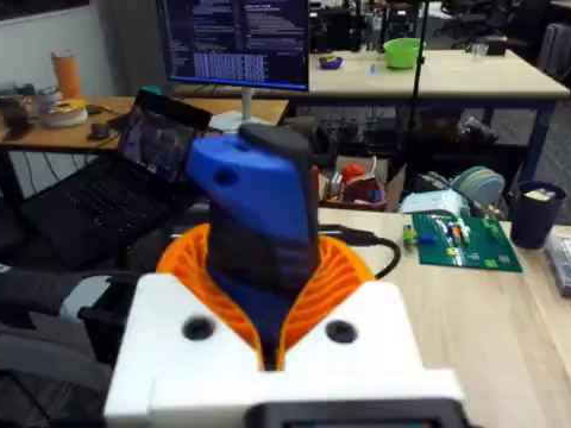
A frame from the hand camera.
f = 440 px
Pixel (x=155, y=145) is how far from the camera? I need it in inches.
39.9
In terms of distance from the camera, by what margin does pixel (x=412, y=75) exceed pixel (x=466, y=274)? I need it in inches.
65.5
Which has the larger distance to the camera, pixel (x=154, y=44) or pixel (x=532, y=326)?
pixel (x=154, y=44)
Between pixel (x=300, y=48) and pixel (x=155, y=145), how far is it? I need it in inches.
26.0
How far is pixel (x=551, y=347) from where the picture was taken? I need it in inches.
23.8
